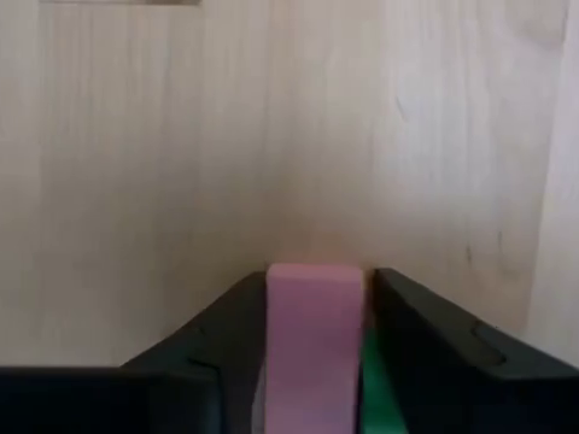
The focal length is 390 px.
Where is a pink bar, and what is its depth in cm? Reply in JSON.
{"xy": [314, 291], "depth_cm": 9.0}
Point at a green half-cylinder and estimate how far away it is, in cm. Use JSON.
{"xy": [381, 415], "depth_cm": 8.9}
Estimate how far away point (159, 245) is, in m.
0.11
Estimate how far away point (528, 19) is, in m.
0.09
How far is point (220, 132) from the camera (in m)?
0.10
